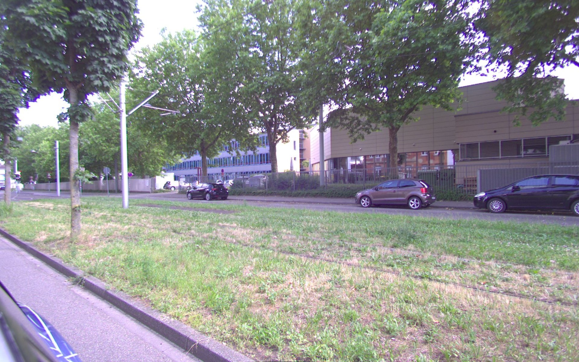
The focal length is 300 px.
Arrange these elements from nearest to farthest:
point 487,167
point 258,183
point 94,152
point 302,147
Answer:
point 487,167 → point 258,183 → point 94,152 → point 302,147

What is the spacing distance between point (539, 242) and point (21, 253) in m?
11.0

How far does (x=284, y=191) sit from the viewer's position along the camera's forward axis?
25.6 metres

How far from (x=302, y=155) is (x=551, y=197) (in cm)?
5440

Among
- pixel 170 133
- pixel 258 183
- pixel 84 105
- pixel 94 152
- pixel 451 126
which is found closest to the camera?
pixel 84 105

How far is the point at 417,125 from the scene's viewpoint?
25.3 meters

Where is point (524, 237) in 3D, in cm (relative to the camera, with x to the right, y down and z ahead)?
(512, 120, 644)

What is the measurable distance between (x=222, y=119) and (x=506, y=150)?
22.8 metres

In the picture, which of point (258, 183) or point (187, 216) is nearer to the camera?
point (187, 216)

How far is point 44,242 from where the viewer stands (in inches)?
281

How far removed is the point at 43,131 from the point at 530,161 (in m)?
97.7

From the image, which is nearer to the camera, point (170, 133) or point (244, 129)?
point (244, 129)

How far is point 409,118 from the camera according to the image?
72.4ft

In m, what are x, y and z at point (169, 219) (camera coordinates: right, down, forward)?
(-4.44, 1.46, 11.54)

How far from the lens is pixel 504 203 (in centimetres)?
1177

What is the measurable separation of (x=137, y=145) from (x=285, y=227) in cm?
3729

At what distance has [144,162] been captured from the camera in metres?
44.4

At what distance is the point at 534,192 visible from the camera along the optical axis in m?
11.1

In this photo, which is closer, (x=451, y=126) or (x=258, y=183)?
(x=451, y=126)

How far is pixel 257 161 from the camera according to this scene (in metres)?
58.4

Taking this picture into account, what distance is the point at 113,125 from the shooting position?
131ft

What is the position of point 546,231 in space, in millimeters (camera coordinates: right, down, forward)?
(6281, 1201, 7221)

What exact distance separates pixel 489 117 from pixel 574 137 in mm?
4028
